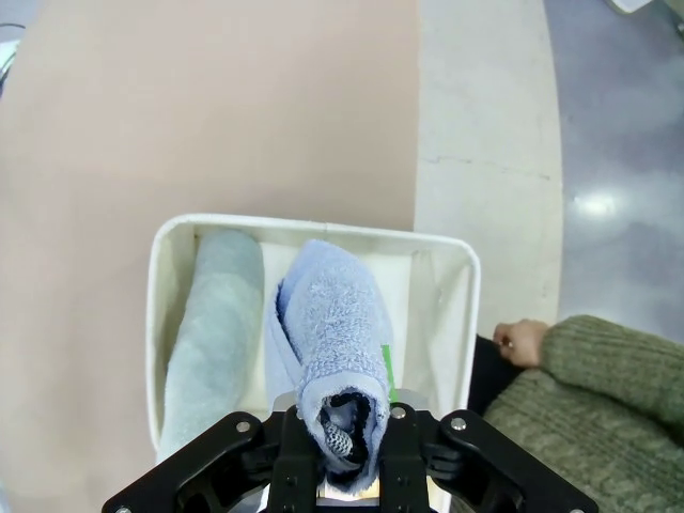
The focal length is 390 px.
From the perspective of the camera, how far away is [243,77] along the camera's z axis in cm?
42.4

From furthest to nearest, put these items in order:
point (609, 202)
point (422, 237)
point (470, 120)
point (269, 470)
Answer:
point (609, 202) > point (470, 120) > point (422, 237) > point (269, 470)

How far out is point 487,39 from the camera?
1.452 metres

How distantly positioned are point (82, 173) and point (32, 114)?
5.25 inches

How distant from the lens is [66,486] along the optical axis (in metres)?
0.379

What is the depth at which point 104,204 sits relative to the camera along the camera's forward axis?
0.394m

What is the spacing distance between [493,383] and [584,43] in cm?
208.4

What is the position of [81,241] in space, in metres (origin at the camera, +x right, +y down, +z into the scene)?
(-0.311, -0.031, 0.389)

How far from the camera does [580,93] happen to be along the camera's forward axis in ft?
5.164

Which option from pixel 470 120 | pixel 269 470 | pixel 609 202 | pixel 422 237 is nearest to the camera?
pixel 269 470

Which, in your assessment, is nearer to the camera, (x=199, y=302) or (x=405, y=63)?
(x=199, y=302)

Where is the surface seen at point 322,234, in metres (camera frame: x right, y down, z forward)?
(-0.017, -0.026, 0.313)

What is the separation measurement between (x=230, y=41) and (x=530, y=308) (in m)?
1.498

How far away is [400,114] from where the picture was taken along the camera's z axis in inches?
18.21

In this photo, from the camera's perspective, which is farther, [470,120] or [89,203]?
[470,120]

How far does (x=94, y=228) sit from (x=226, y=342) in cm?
23.5

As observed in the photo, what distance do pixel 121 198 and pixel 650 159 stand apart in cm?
248.4

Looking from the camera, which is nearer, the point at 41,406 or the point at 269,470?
the point at 269,470

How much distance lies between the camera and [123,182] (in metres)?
0.399

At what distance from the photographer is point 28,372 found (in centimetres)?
37.2

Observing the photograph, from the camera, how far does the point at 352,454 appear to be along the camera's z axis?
10.0 centimetres

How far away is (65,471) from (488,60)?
1890 mm

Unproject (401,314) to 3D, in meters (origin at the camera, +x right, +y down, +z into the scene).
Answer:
(0.068, 0.056, 0.449)
